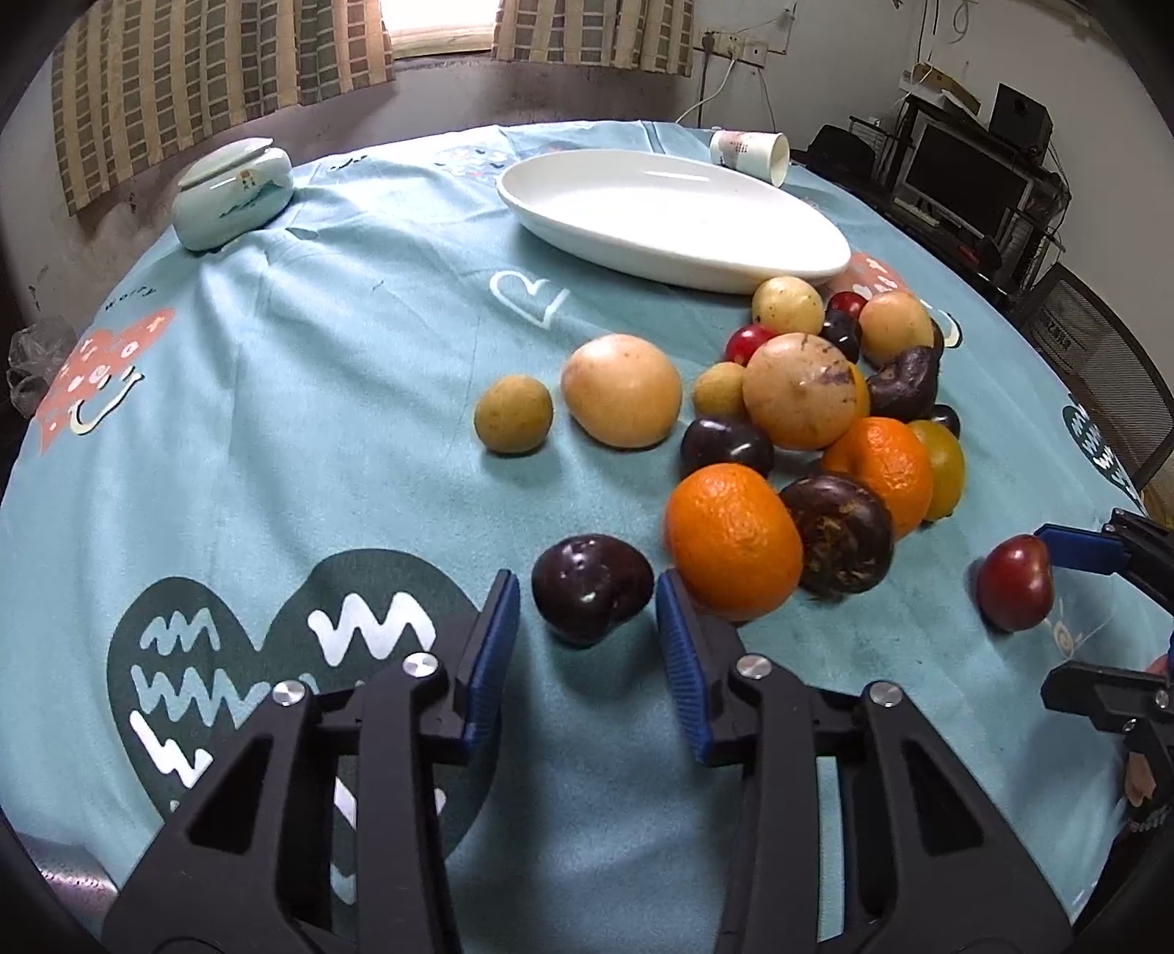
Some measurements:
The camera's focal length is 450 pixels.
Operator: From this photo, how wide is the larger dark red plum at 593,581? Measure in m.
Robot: It measures about 0.030 meters.
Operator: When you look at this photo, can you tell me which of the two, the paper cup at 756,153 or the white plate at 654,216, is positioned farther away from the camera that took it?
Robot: The paper cup is farther.
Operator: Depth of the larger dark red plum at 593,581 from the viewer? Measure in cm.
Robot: Roughly 10.9 centimeters.
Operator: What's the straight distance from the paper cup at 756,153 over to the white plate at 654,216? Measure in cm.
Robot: Straight line: 24.0 centimeters.
